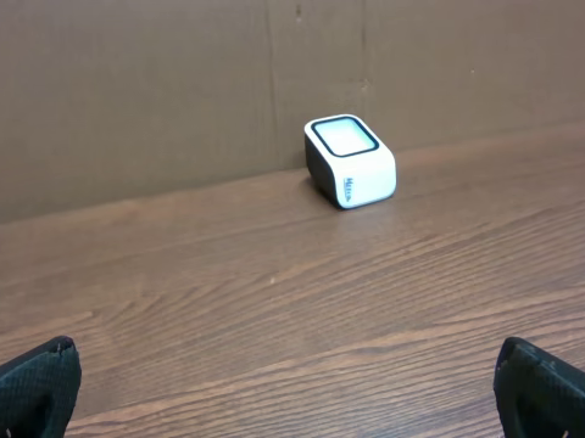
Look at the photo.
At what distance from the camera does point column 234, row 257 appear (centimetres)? 44.4 centimetres
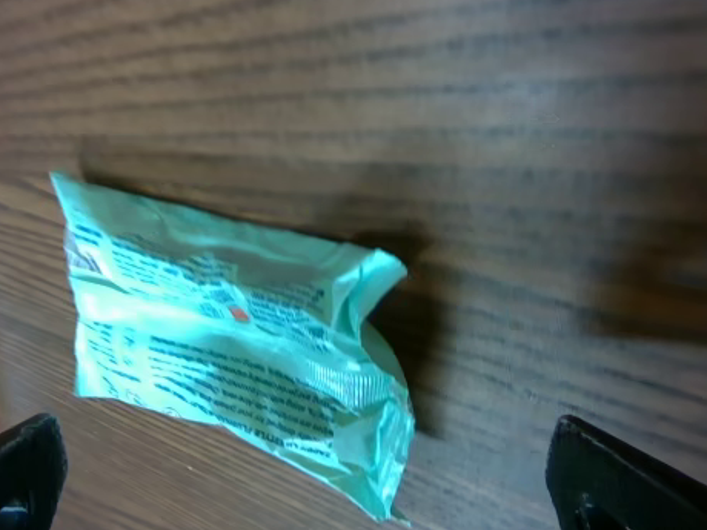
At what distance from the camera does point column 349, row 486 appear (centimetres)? 12.6 centimetres
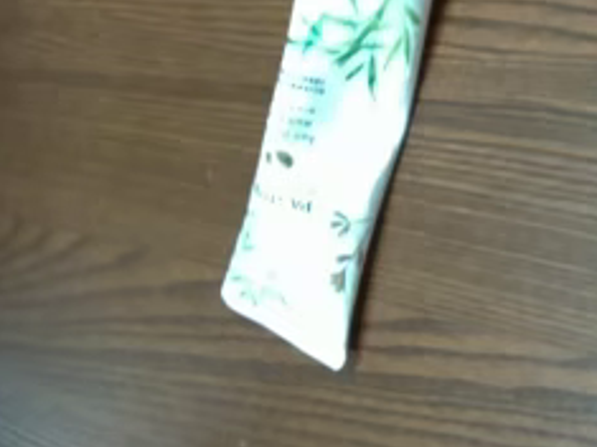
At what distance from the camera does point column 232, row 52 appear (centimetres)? 42.1 centimetres
